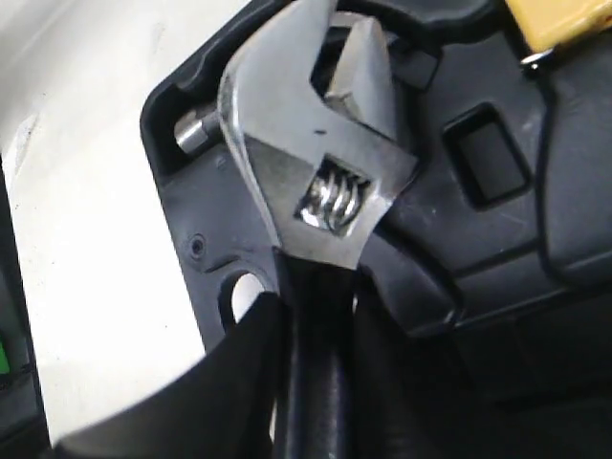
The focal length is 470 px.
the point at (404, 203) depth value (mm) = 145
camera-to-point at (522, 175) distance (mm) = 129
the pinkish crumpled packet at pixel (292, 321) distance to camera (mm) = not in this picture
distance from camera to the adjustable wrench at pixel (316, 163) (mm) = 101
